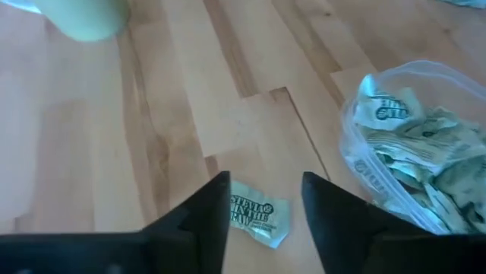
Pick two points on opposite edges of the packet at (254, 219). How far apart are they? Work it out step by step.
Actual span ≈ 2.8 cm
Edges: (249, 233), (264, 195)
Span in the image = √((264 − 249)² + (233 − 195)²) = 41 px
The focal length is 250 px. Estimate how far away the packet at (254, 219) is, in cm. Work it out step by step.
Depth = focal length × actual span / span in the image = 250 × 2.8 / 41 = 17.1 cm
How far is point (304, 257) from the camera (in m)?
0.164
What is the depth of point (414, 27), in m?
0.251
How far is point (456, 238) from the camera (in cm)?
3.7
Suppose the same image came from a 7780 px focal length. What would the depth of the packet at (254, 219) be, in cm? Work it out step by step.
Depth = focal length × actual span / span in the image = 7780 × 2.8 / 41 = 531.3 cm
